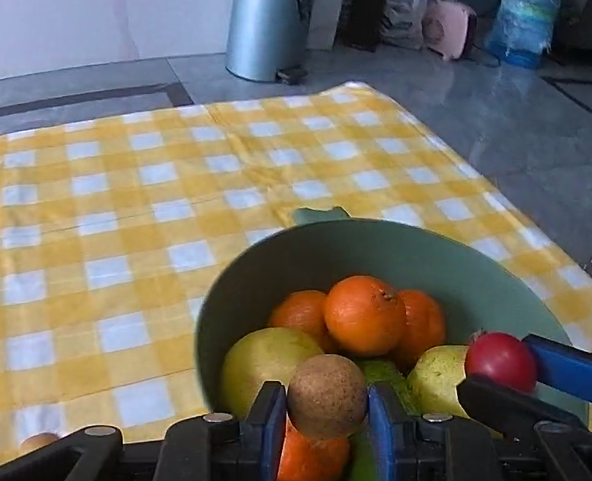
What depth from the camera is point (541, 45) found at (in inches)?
84.32

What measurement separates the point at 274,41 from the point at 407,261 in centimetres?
134.8

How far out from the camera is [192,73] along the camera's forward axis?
1.594 m

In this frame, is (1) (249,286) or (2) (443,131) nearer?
(1) (249,286)

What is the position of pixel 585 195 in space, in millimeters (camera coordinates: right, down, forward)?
(827, -137, 1400)

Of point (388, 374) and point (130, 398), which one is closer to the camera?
point (388, 374)

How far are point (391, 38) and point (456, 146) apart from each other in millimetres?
741

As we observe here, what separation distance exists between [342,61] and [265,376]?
1750 millimetres

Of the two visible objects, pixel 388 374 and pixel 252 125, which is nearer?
pixel 388 374

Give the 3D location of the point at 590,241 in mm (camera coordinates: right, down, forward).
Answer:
(735, -4, 1224)

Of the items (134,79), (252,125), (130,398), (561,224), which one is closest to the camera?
(130,398)

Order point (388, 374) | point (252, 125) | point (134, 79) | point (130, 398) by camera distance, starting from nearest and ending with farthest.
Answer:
point (388, 374) < point (130, 398) < point (252, 125) < point (134, 79)

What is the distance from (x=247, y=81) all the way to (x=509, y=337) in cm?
152.0

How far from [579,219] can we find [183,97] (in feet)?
3.703

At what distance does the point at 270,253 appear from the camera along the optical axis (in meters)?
0.290

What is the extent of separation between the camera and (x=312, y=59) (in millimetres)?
1806

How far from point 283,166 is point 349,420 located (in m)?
0.373

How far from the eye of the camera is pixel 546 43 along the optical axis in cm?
213.2

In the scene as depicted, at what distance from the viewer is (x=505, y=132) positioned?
5.341ft

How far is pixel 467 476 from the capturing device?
0.076 metres

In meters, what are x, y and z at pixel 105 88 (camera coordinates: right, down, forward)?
(-0.548, -0.436, 1.450)

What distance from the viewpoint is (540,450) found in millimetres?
87

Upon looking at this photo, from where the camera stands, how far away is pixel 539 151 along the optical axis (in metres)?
1.556
